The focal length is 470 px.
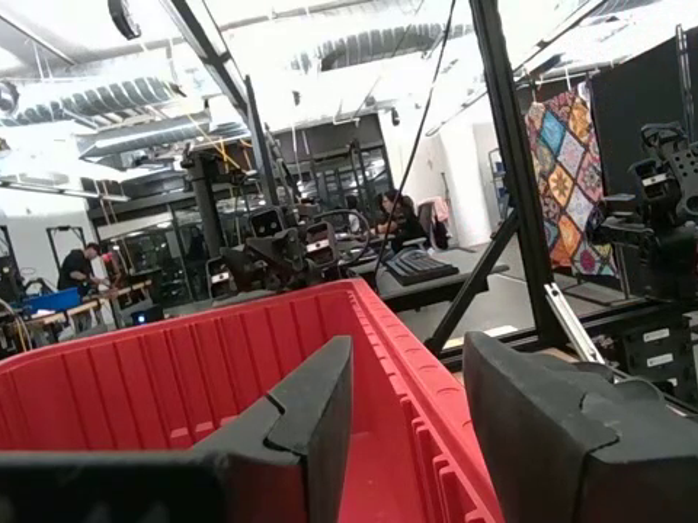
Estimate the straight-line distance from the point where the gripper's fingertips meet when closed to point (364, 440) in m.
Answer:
0.505

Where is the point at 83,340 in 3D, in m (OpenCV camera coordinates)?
(-0.318, 0.095, 0.567)

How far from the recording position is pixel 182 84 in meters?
4.816

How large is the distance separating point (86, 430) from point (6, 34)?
15.112 ft

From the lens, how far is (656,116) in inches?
121.81

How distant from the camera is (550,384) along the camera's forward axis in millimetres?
76

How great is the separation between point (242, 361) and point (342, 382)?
51.4 cm

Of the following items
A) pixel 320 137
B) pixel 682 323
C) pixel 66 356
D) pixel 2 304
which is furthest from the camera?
pixel 320 137

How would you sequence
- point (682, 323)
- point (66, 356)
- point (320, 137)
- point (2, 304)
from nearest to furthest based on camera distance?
point (66, 356) → point (682, 323) → point (2, 304) → point (320, 137)

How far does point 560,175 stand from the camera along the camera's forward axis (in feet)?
14.026

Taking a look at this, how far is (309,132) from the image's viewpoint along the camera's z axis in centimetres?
607.8

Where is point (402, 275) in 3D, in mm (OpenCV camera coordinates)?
(152, 40, 1348)

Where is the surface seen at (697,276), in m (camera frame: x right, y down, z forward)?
(0.609, 0.027, 0.801)

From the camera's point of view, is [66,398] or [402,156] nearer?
[66,398]

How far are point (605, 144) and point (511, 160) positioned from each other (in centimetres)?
341.8

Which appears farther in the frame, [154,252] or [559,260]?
[154,252]

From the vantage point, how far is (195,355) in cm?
57.1

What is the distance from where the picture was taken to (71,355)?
564mm

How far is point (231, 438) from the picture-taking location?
0.201 feet

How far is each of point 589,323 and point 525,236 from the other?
205 mm

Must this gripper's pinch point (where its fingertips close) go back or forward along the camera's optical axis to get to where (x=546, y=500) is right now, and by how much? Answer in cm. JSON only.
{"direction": "back", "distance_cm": 4.2}

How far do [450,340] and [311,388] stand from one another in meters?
0.840

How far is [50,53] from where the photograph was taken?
436.4 centimetres

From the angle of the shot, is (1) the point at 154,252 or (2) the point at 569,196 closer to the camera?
(2) the point at 569,196

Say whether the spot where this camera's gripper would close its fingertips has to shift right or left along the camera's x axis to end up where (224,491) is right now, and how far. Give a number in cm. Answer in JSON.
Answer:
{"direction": "left", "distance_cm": 2.2}

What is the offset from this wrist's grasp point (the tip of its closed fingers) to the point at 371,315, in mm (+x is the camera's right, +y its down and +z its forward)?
(8, 30, 323)

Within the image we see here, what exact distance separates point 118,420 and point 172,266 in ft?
20.202
